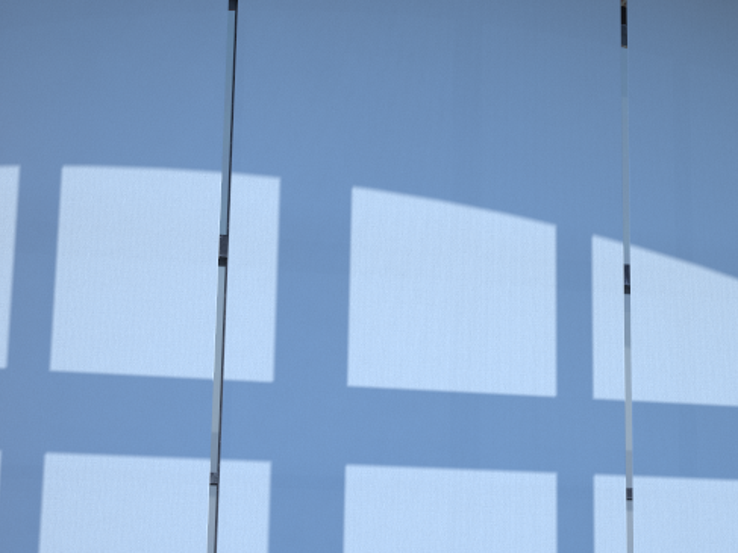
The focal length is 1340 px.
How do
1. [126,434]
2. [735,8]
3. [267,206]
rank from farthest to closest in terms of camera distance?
1. [735,8]
2. [267,206]
3. [126,434]

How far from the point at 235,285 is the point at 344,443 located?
0.60 meters

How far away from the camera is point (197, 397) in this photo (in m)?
4.15

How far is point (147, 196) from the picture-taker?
14.1 feet

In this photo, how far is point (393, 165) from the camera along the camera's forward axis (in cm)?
445

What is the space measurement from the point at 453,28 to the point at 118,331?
1.52 metres

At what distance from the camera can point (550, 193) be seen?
178 inches

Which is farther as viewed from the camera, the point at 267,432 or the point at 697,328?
the point at 697,328

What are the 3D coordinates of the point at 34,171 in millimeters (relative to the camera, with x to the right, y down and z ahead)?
(-1031, -316, 4252)

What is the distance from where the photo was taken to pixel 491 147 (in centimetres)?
453

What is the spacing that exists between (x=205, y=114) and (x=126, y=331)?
0.75 m

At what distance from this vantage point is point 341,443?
4186 millimetres

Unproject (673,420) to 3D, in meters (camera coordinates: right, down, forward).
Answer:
(1.01, 0.47, 4.39)

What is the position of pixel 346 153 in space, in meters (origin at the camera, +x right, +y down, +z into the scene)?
(-0.07, -0.39, 4.44)

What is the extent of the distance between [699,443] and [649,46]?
4.57 ft

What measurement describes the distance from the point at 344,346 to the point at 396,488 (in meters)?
0.48

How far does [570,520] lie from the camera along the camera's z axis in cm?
424

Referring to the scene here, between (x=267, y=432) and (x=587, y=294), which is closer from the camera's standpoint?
(x=267, y=432)

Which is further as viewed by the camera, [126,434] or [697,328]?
[697,328]

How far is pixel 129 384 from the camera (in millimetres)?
4130

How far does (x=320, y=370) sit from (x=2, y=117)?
1.25 m

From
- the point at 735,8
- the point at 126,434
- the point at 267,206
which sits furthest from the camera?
the point at 735,8

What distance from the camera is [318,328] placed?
4.27m
